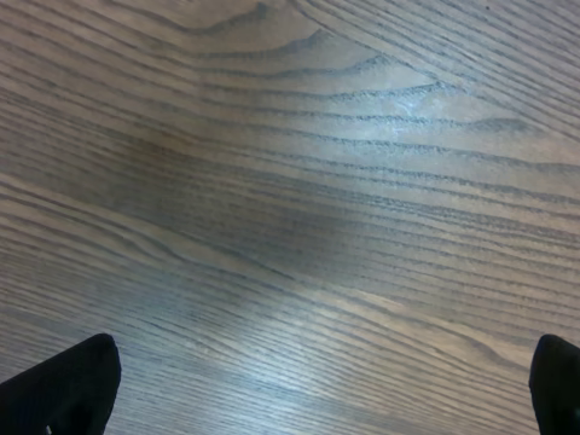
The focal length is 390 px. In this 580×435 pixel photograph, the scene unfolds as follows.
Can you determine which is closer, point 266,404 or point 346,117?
point 346,117

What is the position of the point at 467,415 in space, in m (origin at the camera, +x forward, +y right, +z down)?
(0.248, 0.116, 0.130)

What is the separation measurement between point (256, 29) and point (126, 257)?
13.5 centimetres

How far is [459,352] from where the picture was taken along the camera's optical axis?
0.773 feet

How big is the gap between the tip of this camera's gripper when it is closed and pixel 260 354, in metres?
0.146

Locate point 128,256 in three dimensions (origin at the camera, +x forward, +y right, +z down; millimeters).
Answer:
(216, -86, 21)

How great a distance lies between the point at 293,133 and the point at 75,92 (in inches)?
4.19

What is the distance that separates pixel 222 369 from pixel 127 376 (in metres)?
0.055

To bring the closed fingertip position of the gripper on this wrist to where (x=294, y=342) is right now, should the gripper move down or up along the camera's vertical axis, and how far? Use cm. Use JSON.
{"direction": "down", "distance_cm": 3.9}

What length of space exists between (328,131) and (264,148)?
0.112 feet

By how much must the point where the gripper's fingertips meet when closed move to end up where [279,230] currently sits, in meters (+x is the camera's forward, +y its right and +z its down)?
(0.119, -0.011, -0.027)

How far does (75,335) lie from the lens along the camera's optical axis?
226mm

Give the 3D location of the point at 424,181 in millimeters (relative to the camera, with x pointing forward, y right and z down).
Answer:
(210, 74, -20)

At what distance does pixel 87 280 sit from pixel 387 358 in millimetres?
177

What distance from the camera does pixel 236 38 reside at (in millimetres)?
191

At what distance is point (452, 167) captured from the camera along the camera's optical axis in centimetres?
20.8

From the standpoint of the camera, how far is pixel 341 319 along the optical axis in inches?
8.97

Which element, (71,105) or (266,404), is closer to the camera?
(71,105)

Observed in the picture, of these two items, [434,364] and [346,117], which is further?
[434,364]

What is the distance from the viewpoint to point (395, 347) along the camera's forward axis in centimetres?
23.3

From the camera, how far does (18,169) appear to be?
0.204m

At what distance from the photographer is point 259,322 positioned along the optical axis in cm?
22.7

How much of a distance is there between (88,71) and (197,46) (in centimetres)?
5.3

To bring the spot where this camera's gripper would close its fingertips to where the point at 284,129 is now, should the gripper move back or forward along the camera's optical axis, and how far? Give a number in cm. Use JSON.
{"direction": "forward", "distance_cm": 10.7}

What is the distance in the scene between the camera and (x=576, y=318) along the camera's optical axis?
233 mm
